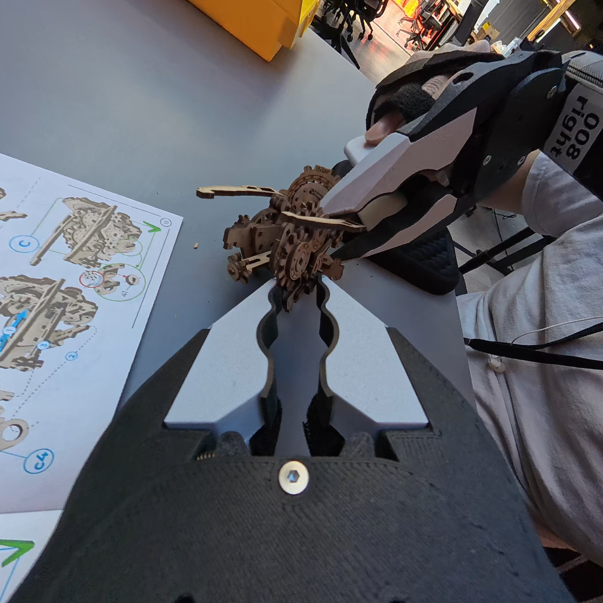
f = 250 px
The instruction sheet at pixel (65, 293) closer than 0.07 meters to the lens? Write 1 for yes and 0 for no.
0
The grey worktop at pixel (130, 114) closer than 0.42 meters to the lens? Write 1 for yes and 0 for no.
1
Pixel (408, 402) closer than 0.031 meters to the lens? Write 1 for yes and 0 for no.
0
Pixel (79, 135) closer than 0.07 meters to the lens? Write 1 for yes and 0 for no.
0
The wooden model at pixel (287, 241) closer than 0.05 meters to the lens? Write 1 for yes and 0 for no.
0
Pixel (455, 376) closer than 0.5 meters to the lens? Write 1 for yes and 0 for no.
1
